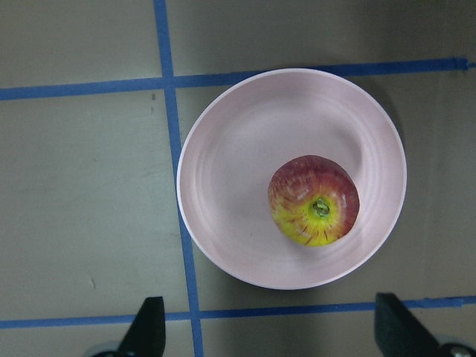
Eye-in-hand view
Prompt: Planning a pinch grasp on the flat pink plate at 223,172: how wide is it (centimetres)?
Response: 19.7

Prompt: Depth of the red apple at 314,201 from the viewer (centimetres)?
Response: 25.6

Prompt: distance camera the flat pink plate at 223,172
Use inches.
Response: 12.5

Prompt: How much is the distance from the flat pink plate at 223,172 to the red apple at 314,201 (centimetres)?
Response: 9.6

